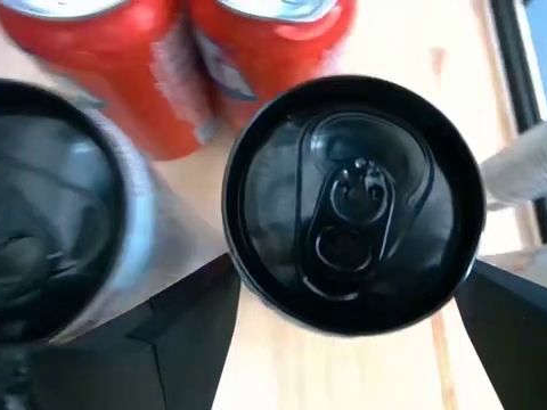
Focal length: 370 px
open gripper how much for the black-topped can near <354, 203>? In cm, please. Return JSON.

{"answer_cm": 6.6}

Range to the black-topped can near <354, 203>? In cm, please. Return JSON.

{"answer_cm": 9.3}

